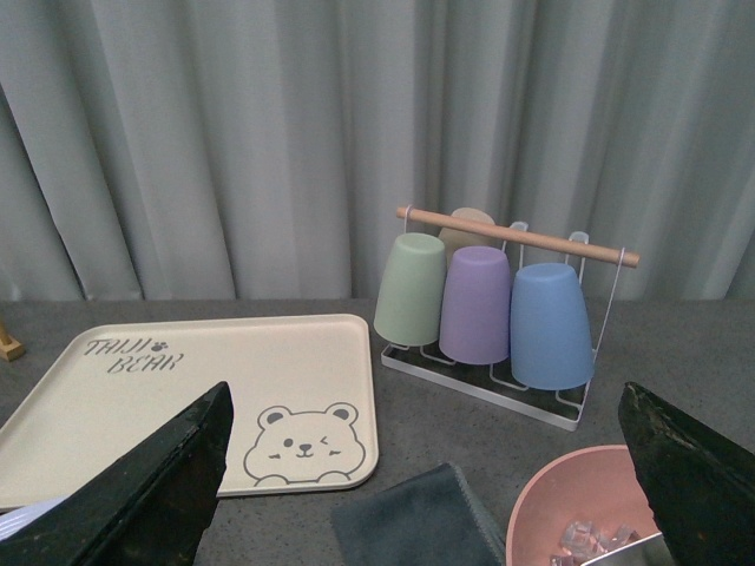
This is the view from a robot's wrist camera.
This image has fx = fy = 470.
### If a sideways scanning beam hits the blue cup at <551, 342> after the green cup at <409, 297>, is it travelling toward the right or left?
Right.

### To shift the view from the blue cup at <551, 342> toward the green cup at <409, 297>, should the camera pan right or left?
Left.

